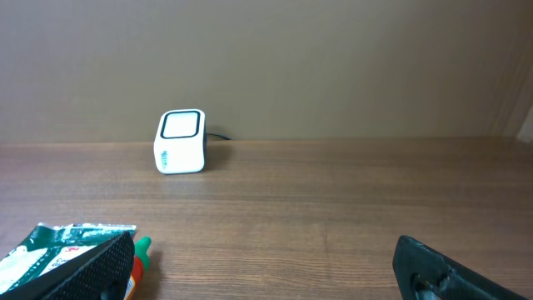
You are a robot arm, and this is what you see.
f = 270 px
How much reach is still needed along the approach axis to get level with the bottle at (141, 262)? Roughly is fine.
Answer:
15 cm
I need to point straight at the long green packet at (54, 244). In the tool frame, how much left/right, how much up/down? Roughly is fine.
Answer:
27 cm to the left, 18 cm down
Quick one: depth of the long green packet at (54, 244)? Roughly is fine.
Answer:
35 cm
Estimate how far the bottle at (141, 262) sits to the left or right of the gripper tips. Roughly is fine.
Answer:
14 cm to the left
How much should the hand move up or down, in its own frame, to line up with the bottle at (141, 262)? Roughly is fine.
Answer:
17 cm down
